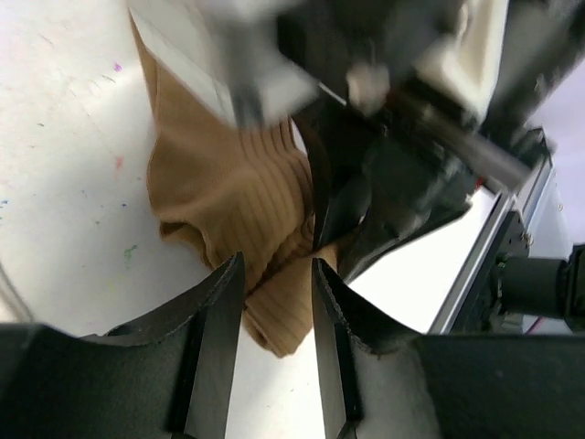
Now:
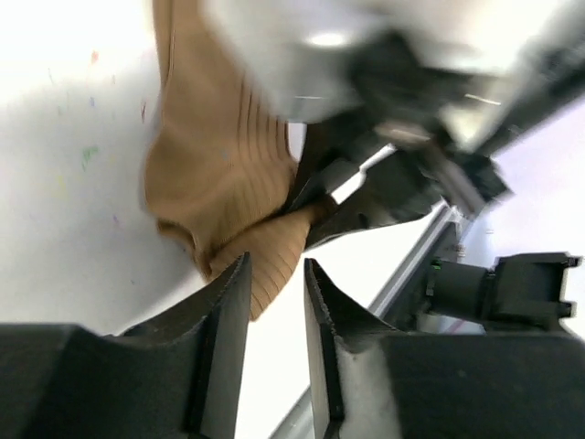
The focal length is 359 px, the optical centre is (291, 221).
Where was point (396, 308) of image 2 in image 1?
[464, 316]
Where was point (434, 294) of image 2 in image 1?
[504, 295]
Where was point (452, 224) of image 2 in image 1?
[514, 213]
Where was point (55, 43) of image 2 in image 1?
[83, 163]
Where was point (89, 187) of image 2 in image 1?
[135, 282]
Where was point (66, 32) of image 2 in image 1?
[91, 150]
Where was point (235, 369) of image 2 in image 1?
on the gripper
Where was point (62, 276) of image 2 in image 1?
hidden
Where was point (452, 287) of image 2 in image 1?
[524, 285]
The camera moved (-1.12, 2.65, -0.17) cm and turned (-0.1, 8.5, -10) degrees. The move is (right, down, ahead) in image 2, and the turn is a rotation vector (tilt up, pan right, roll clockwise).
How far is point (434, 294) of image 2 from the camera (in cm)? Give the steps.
Same point in image 1: (504, 295)
Lens distortion: small
Without the rotation = (504, 295) rotated by (0.1, -8.5, 10) degrees = (423, 318)
Parallax in y = 318 - 294 = 24 px
Pixels from centre = 318 - 221 = 97 px
Depth = (focal length * move down - pixels from centre * move ahead) / parallax = (359 * 2.65 - 97 * (-0.17)) / 24 = (951.35 - (-16.49)) / 24 = 967.84 / 24 = 40.3 cm
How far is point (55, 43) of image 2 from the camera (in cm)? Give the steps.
Same point in image 1: (83, 163)
Lens distortion: small
Without the rotation = (83, 163) rotated by (0.1, -8.5, 10) degrees = (20, 112)
Parallax in y = 112 - 43 = 69 px
Pixels from centre = 112 - 221 = -109 px
Depth = (focal length * move down - pixels from centre * move ahead) / parallax = (359 * 2.65 - (-109) * (-0.17)) / 69 = (951.35 - 18.53) / 69 = 932.82 / 69 = 13.5 cm
